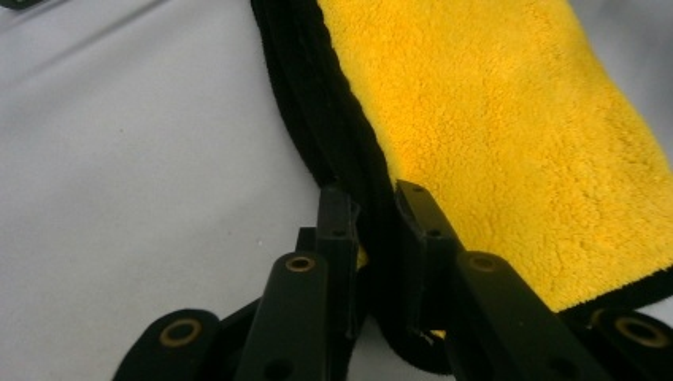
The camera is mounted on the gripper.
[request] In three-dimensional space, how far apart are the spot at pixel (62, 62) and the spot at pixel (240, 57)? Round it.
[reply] Just about 0.06 m.
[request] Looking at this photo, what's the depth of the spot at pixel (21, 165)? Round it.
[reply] Somewhere near 0.10 m.
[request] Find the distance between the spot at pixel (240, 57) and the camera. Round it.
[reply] 0.13 m or so.
